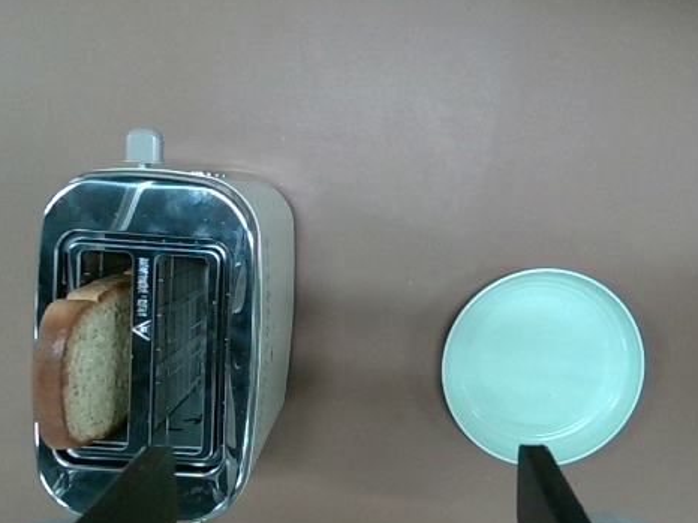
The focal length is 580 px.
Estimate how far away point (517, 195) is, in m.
0.572
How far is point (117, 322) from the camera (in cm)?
40.9
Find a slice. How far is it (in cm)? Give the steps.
Position in the image: (83, 349)
Opposite edges: (80, 446), (83, 287)
Span in the image = sqrt((83 - 80)^2 + (446 - 287)^2) = 159 px
Physical span: about 10.2 cm
Depth = focal length * physical span / span in the image = 580 * 10.2 / 159 = 37.2 cm
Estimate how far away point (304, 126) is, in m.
0.564
